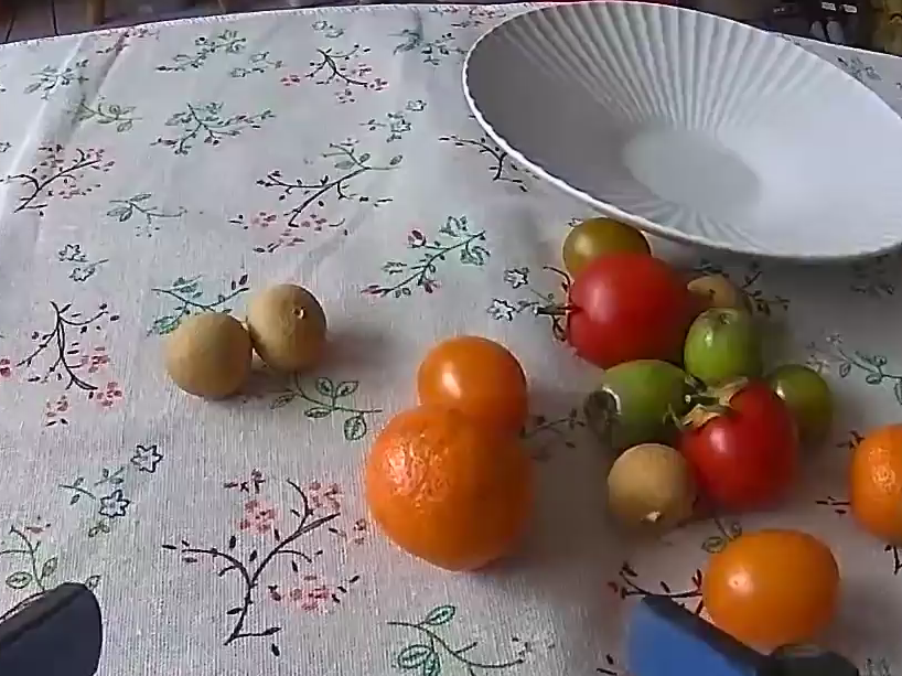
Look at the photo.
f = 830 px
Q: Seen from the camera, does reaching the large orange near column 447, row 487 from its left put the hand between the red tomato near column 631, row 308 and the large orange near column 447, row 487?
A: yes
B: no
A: B: no
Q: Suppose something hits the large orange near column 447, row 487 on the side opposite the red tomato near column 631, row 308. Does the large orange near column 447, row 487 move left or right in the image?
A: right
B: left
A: A: right
